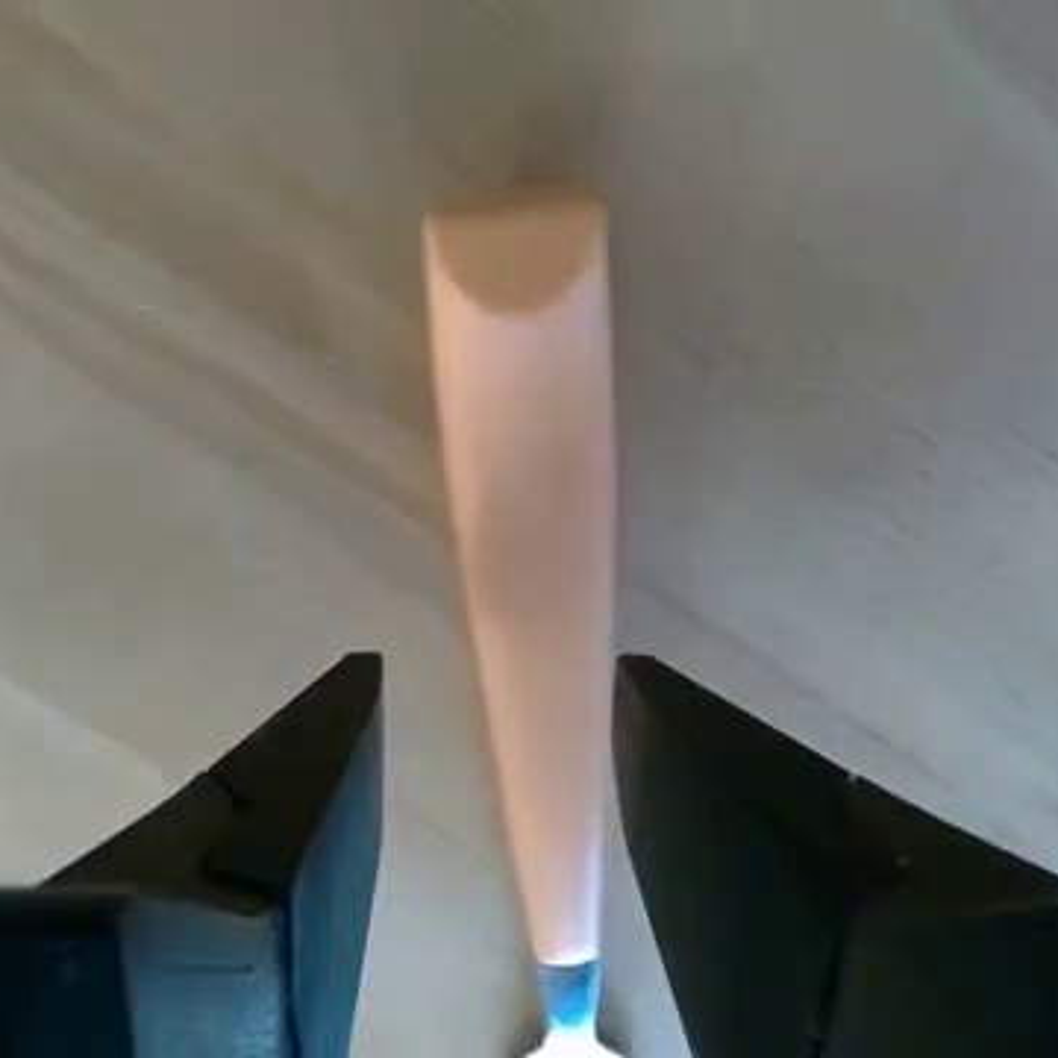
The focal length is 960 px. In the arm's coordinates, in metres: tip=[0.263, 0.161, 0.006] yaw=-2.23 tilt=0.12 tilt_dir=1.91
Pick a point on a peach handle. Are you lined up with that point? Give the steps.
Peach handle: at (521, 530)
Spot straight below the gripper: (514, 662)
Error right in the image ≈ 0.000 m
Error up in the image ≈ 0.019 m
Image right, in the arm's axes = (cos(yaw), sin(yaw)) = (cos(-2.23), sin(-2.23)) = (-0.612, -0.790)
Image up, in the arm's axes = (-sin(yaw), cos(yaw)) = (0.790, -0.612)
Move = error right × image right + error up × image up = 0.000 × (-0.612, -0.790) + 0.019 × (0.790, -0.612) = (0.015, -0.012) m
New position = tip + move = (0.263, 0.161) + (0.015, -0.012) = (0.278, 0.149) m
Length of the move = √(0.015² + (-0.012)²) = 0.019 m
Lined up (within 0.02 m)? 0.019 < 0.02, so yes
